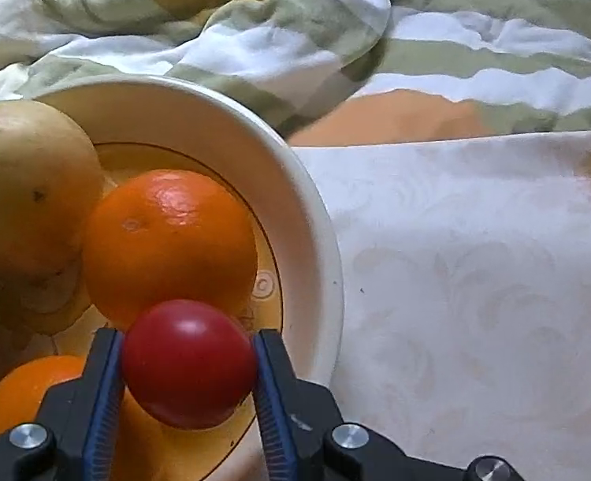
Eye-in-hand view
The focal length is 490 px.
Estimate how far from the lens point [559, 416] is. Use mm.
156 millimetres

What's nearer the camera in this picture, the red tomato at [188, 365] or the bowl at [322, 237]?
the red tomato

camera to point [460, 225] longer than camera to point [374, 136]?
no

How much is the distance from point [221, 125] to the bowl at [322, 237]? Use mm.
64 millimetres

For this image, determine the depth of point [200, 181]. Use mm.
152 millimetres

